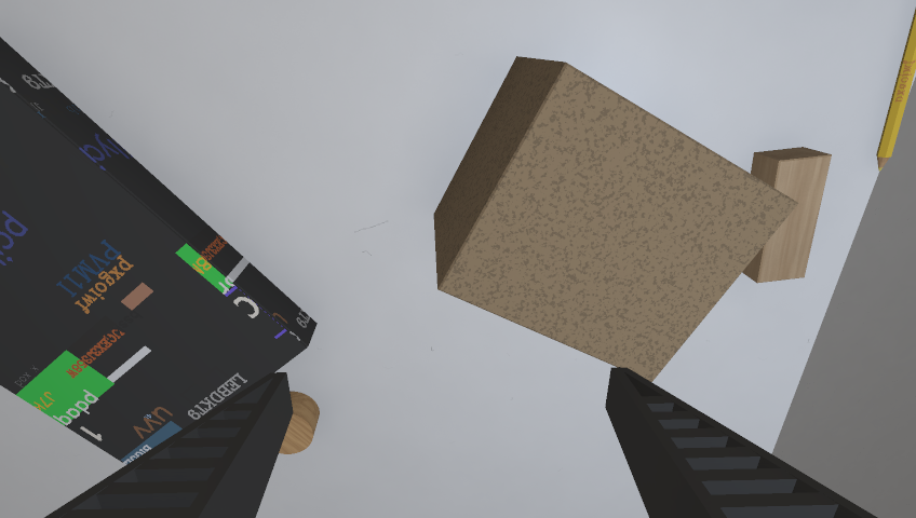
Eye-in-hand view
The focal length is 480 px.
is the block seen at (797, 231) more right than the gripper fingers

yes

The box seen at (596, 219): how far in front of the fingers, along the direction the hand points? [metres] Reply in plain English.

Counting only the direction the gripper points, the box seen at (596, 219) is ahead of the jaw tips by 0.075 m.

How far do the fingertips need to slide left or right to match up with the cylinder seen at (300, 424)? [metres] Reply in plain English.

Laterally, the cylinder seen at (300, 424) lies away from the gripper tips by 0.095 m to the left.

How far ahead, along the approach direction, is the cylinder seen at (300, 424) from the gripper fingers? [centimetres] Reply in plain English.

Measured along the approach axis, the fingertips are short of the cylinder seen at (300, 424) by 14.9 cm.

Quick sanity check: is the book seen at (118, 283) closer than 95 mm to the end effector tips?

no

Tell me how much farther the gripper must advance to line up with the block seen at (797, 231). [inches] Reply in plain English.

The forward offset of the block seen at (797, 231) from the gripper's fingertips along the tool axis is 6.0 in.

